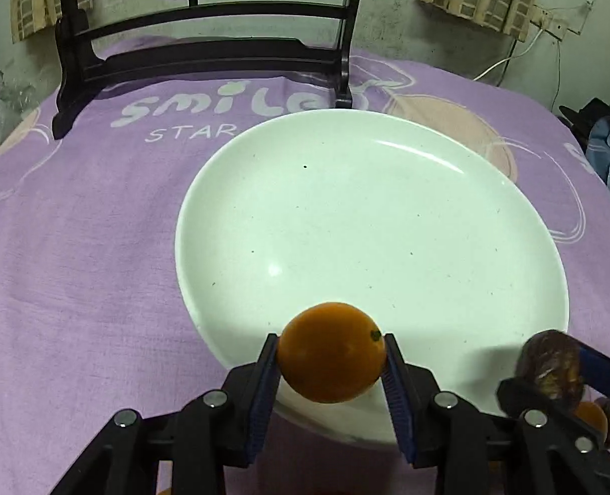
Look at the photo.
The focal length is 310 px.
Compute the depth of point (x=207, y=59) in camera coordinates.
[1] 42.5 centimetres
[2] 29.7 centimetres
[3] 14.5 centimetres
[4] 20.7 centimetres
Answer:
2
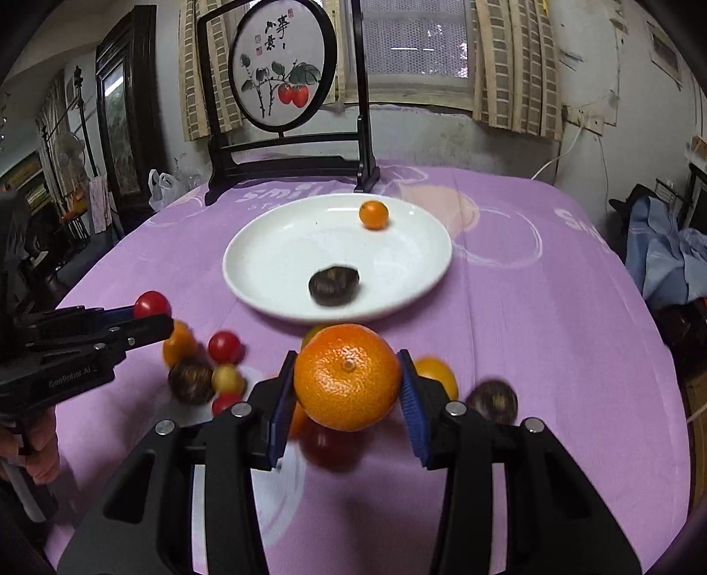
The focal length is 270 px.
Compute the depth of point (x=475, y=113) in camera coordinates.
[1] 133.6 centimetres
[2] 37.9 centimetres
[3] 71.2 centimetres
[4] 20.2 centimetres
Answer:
3
